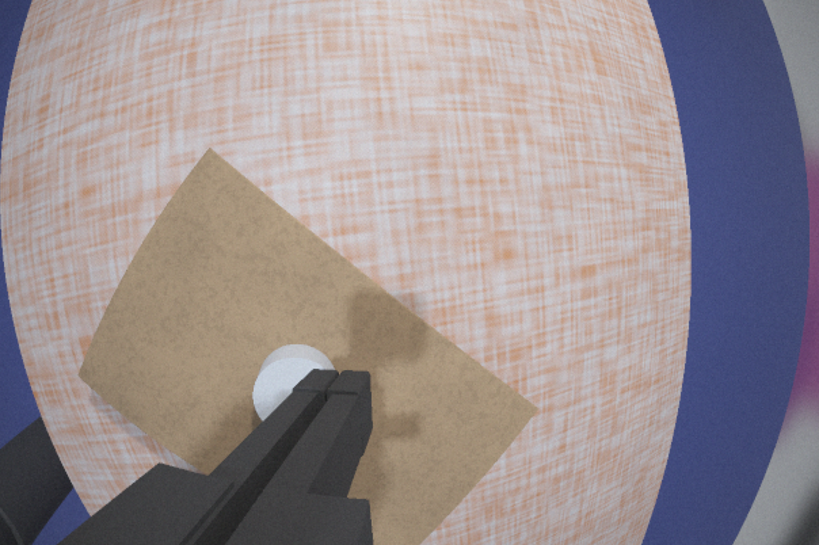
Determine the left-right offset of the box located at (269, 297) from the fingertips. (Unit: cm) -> 4.7 centimeters left
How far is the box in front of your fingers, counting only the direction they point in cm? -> 4.7 centimeters
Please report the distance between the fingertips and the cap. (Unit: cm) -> 4.5 centimeters
